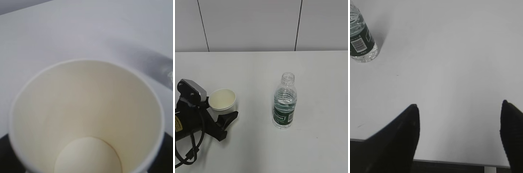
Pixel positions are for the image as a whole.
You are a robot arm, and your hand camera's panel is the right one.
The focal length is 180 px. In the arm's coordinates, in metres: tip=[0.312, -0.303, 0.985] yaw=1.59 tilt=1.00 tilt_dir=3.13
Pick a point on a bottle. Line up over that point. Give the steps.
Bottle: at (358, 38)
Where the gripper would land: (452, 163)
Error right in the picture ≈ -0.188 m
Error up in the picture ≈ 0.218 m
Picture right, in the arm's axes = (cos(yaw), sin(yaw)) = (cos(1.59), sin(1.59)) = (-0.019, 1.000)
Picture up, in the arm's axes = (-sin(yaw), cos(yaw)) = (-1.000, -0.019)
Move = error right * picture right + error up * picture up = -0.188 * (-0.019, 1.000) + 0.218 * (-1.000, -0.019) = (-0.214, -0.192) m
Target = tip + move = (0.312, -0.303) + (-0.214, -0.192) = (0.098, -0.495) m
Length of the move = sqrt((-0.214)^2 + (-0.192)^2) = 0.288 m
Lined up before the move (within 0.02 m)? 0.288 >= 0.02, so no
